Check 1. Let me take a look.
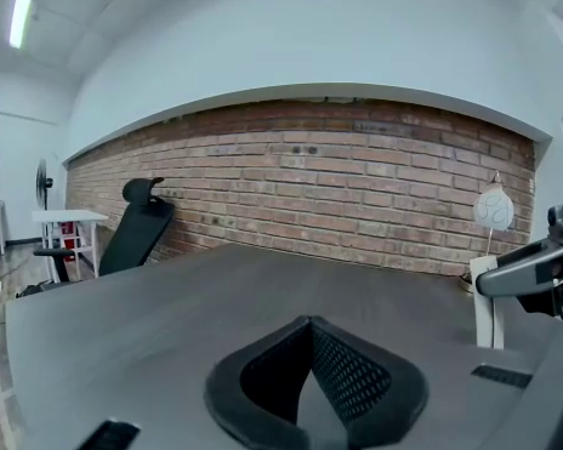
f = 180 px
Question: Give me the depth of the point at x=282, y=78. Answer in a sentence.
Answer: The camera sees the point at x=282, y=78 at a depth of 61.3 centimetres.

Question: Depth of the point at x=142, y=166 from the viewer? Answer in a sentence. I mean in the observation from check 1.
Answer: The camera sees the point at x=142, y=166 at a depth of 117.1 centimetres.

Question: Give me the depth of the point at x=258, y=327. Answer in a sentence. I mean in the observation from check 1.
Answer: The point at x=258, y=327 lies at roughly 28.3 centimetres from the camera.

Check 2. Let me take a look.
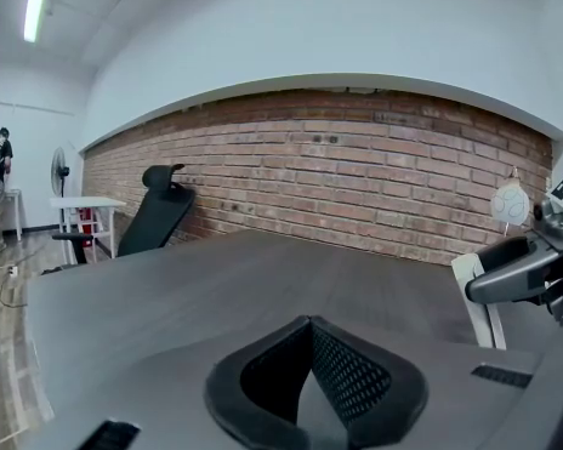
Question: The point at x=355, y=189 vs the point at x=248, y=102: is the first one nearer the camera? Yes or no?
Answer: yes

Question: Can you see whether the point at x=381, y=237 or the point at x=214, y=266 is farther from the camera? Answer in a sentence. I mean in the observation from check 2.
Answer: Of the point at x=381, y=237 and the point at x=214, y=266, the camera is farther from the point at x=381, y=237.

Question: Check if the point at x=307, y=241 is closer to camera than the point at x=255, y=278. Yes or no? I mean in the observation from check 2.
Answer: no

